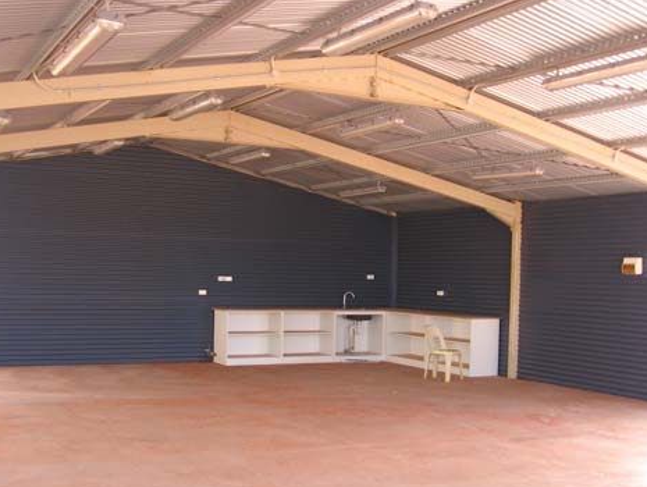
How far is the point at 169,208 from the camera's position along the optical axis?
46.7 feet

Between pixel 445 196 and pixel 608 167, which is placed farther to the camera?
pixel 445 196

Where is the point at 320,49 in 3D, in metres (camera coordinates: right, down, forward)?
(-0.03, -1.73, 7.42)

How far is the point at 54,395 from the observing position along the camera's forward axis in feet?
33.6

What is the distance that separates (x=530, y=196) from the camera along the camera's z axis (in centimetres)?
1291

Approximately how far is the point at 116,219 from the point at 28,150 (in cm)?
252

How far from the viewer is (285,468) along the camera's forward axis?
22.5 feet

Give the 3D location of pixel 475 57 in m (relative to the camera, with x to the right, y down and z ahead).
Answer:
(1.44, -1.76, 7.92)

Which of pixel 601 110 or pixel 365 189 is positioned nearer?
pixel 601 110

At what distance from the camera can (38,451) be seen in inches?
283

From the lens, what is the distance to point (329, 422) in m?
8.98

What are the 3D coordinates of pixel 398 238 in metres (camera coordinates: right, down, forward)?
(1.47, -0.09, 16.23)

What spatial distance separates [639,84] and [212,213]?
8.52 m

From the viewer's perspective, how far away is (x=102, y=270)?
1366 cm

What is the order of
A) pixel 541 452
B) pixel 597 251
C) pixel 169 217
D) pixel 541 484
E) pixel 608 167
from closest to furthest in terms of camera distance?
pixel 541 484, pixel 541 452, pixel 608 167, pixel 597 251, pixel 169 217

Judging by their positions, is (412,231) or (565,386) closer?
(565,386)

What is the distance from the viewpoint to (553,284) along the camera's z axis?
12.6m

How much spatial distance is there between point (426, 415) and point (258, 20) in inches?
197

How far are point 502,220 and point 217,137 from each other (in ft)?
16.1

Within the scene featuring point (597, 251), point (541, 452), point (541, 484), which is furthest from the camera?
point (597, 251)

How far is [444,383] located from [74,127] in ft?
20.9

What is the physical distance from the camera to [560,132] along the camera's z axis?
9.41m

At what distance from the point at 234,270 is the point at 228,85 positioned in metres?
7.23
